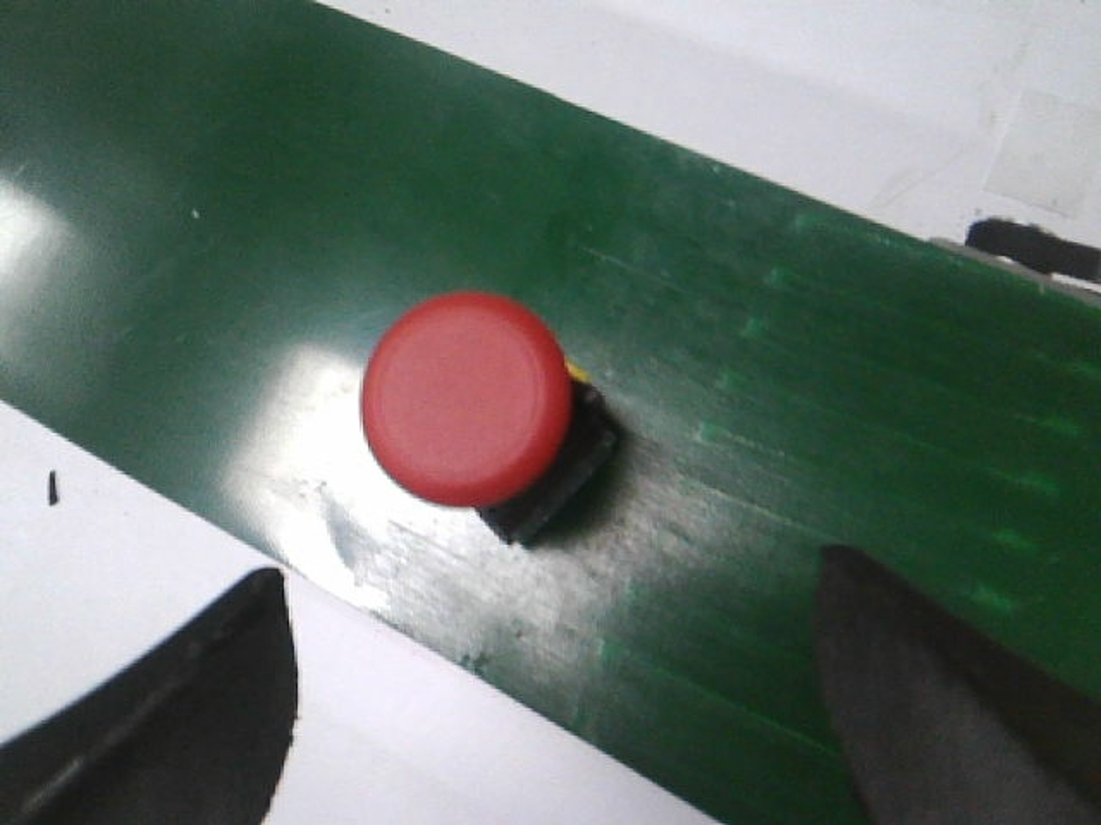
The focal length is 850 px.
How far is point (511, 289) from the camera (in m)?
0.229
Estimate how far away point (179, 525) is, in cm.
30.4
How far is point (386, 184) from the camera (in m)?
0.241
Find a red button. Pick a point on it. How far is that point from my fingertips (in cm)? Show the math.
Where the fingertips would meet: at (566, 625), depth: about 11.7 cm
Red button: at (468, 378), depth: about 14.9 cm
Forward = object depth - fingertip depth = 14.9 - 11.7 = 3.2 cm
Right of the fingertips: about -1.6 cm
Down from the fingertips: about -3.4 cm
Total distance = sqrt(forward^2 + right^2 + down^2) = sqrt(3.2^2 + (-1.6)^2 + (-3.4)^2) = 4.9 cm
